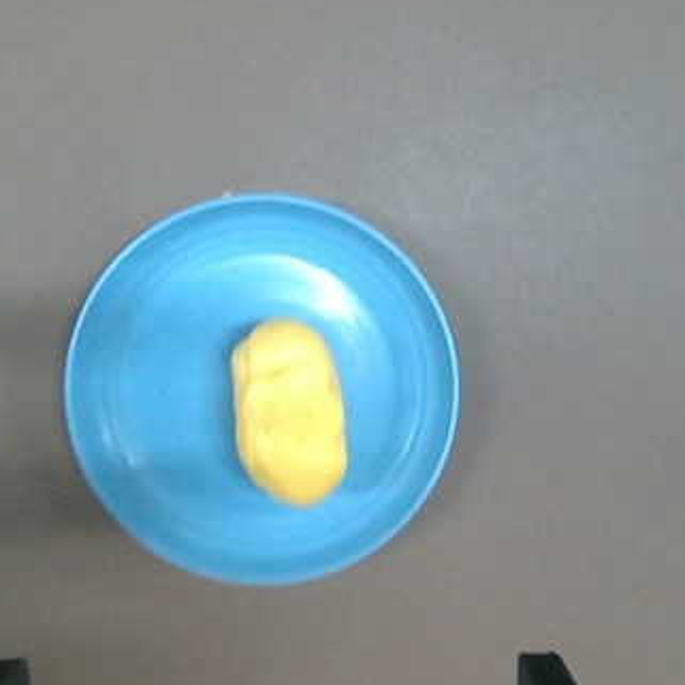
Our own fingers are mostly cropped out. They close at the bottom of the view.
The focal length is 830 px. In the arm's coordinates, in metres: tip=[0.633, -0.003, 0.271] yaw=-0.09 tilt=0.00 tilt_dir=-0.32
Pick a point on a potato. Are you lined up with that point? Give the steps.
Potato: at (289, 410)
Where the gripper would land: (299, 443)
Offset right in the picture ≈ -0.005 m
Offset up in the picture ≈ 0.016 m
Picture right, in the arm's axes = (cos(yaw), sin(yaw)) = (cos(-0.09), sin(-0.09)) = (0.996, -0.090)
Picture up, in the arm's axes = (-sin(yaw), cos(yaw)) = (0.090, 0.996)
Move = offset right * picture right + offset up * picture up = -0.005 * (0.996, -0.090) + 0.016 * (0.090, 0.996) = (-0.004, 0.016) m
Goal = tip + move = (0.633, -0.003) + (-0.004, 0.016) = (0.629, 0.013) m
Distance to move = sqrt((-0.004)^2 + 0.016^2) = 0.016 m
Lined up (within 0.02 m)? 0.016 < 0.02, so yes
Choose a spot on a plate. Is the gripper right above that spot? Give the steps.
Plate: at (146, 455)
Where the gripper would land: (299, 443)
Offset right in the picture ≈ -0.081 m
Offset up in the picture ≈ -0.015 m
Picture right, in the arm's axes = (cos(yaw), sin(yaw)) = (cos(-0.09), sin(-0.09)) = (0.996, -0.090)
Picture up, in the arm's axes = (-sin(yaw), cos(yaw)) = (0.090, 0.996)
Move = offset right * picture right + offset up * picture up = -0.081 * (0.996, -0.090) + (-0.015) * (0.090, 0.996) = (-0.082, -0.008) m
Goal = tip + move = (0.633, -0.003) + (-0.082, -0.008) = (0.551, -0.011) m
Distance to move = sqrt((-0.082)^2 + (-0.008)^2) = 0.082 m
Lined up (within 0.02 m)? 0.082 >= 0.02, so no
